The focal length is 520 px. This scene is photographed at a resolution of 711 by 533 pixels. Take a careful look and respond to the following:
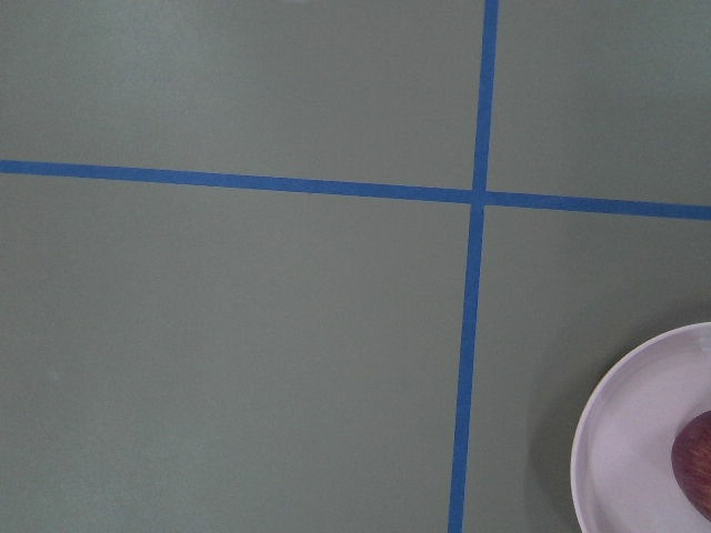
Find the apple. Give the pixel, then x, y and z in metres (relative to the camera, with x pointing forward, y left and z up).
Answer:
(698, 466), at (0.311, -0.208, -0.120)

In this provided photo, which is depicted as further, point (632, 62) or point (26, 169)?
point (26, 169)

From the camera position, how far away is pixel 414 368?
37.3 centimetres

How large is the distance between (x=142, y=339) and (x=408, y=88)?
272mm

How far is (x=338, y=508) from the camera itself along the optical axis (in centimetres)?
37.3

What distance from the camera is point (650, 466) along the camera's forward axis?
35.5 centimetres

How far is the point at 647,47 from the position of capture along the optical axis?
0.369 m

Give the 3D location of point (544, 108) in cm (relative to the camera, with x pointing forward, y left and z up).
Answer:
(37.3, -13.7, 11.6)

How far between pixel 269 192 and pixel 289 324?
9.9 cm

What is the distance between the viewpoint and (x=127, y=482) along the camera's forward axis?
1.259ft

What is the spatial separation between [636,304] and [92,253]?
1.312ft

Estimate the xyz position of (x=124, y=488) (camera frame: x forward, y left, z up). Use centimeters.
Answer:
(38.4, 17.2, -16.4)

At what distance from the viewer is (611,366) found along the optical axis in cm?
36.4

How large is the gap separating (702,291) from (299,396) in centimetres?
29.6

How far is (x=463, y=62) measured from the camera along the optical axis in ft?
1.238

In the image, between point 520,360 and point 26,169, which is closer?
point 520,360

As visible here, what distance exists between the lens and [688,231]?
0.363 meters
